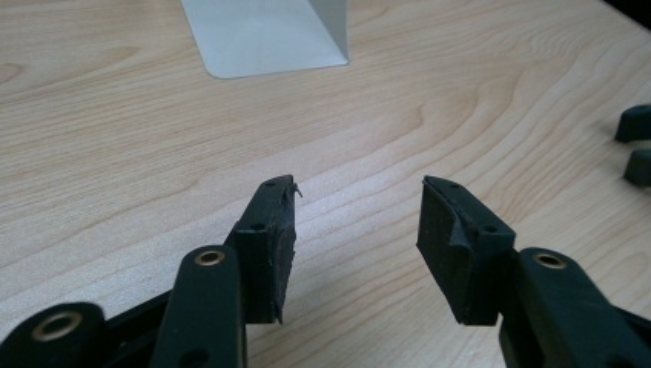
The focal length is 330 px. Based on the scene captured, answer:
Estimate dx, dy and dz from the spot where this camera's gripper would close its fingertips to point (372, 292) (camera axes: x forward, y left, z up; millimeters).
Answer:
(18, -9, -35)

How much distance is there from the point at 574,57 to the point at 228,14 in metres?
0.281

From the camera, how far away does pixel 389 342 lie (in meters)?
0.122

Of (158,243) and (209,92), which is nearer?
(158,243)

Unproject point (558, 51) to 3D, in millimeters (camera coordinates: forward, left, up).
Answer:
(279, -196, 113)

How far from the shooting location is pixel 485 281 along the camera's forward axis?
0.074 m

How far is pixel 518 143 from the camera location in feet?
0.658

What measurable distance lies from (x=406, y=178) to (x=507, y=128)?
0.292 feet

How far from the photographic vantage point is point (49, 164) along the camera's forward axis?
0.437ft

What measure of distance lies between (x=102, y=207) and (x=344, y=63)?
152 millimetres

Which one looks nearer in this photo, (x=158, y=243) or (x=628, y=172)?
(x=158, y=243)

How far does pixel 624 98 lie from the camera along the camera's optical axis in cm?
25.7

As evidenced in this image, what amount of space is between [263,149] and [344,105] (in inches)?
2.25

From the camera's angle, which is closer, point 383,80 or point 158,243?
point 158,243

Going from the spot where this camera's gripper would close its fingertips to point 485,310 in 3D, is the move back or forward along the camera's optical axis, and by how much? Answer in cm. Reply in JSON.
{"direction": "back", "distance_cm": 3.8}

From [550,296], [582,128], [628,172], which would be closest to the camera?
[550,296]

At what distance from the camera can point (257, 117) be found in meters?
0.169

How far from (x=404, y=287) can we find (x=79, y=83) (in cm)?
17.7

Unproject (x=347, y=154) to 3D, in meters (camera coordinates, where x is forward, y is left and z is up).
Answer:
(0.168, -0.011, 0.015)

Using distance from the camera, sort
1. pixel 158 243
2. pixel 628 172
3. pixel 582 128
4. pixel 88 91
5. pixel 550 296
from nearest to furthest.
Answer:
pixel 550 296, pixel 158 243, pixel 88 91, pixel 628 172, pixel 582 128

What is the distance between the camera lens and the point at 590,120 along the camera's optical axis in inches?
9.09

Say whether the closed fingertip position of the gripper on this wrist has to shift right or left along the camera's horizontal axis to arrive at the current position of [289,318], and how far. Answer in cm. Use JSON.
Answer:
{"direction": "left", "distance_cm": 2.3}

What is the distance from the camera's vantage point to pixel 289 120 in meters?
0.173

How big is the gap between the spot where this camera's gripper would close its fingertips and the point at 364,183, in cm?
4.8

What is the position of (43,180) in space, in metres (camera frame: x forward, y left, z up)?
(0.129, 0.110, 0.002)

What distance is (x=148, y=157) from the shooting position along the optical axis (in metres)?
0.144
